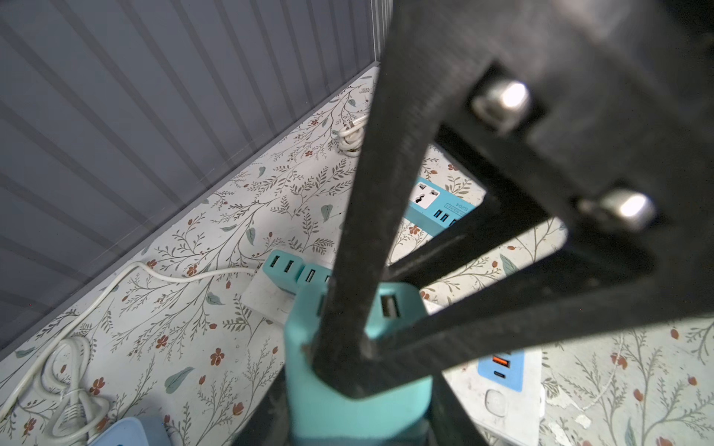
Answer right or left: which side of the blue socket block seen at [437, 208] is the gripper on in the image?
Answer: left
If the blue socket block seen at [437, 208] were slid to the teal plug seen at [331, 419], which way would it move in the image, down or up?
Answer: down
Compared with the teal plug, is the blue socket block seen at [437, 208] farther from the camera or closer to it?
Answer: farther
